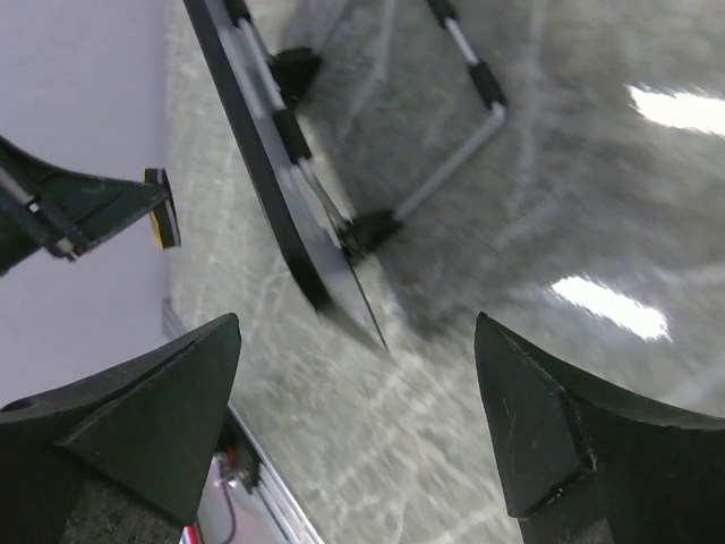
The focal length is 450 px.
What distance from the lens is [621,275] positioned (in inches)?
7.75

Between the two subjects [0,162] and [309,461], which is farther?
[309,461]

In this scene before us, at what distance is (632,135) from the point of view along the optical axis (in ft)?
0.607

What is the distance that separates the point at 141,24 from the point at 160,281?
1.329 feet

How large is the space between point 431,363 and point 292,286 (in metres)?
0.180

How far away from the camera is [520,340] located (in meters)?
0.117

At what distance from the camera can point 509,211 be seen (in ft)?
0.774

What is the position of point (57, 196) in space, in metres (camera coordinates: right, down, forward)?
(-0.247, -0.058, 0.346)

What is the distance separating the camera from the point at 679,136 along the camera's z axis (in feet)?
0.566

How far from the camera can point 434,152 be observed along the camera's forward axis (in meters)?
0.269

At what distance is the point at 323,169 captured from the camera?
360 mm

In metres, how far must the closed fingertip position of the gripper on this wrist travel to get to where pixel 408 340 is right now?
0.168

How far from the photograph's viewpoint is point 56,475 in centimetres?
6.3

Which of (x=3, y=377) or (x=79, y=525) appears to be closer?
(x=79, y=525)

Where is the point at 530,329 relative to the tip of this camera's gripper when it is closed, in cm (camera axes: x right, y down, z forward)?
(9.0, 1.3, 8.7)

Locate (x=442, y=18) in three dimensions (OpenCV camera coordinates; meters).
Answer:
(0.039, -0.140, 0.246)

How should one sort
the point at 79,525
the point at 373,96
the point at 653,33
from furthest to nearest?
the point at 373,96
the point at 653,33
the point at 79,525

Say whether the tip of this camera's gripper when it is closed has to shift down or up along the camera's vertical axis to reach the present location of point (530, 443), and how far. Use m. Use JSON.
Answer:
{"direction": "down", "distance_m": 0.019}

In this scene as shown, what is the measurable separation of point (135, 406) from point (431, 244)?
0.219 meters

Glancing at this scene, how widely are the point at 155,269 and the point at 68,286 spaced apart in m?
0.130

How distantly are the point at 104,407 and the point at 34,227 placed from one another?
32.6 cm

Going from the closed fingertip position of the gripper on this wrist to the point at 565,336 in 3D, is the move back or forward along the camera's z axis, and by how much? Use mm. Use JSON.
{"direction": "forward", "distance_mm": 72}

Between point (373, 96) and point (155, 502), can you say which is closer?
point (155, 502)

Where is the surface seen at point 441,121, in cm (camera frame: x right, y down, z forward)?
(4.1, -8.7, 26.2)

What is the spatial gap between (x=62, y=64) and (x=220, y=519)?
2.324 ft

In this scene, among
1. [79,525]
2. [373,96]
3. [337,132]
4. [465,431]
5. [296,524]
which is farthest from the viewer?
[296,524]

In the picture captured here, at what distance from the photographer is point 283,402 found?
482mm
